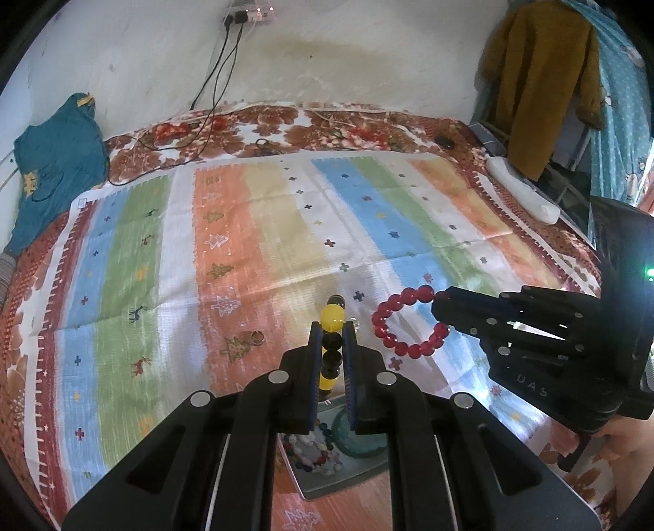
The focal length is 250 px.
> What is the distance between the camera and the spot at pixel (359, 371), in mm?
about 82 millimetres
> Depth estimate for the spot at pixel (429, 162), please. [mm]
about 795 millimetres
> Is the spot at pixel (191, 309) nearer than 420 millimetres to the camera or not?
yes
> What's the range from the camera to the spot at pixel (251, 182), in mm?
about 537 millimetres
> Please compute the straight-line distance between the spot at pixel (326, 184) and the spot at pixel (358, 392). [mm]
about 558 millimetres
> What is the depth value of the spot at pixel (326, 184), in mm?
about 576 millimetres
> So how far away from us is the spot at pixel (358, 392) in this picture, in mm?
about 73 millimetres
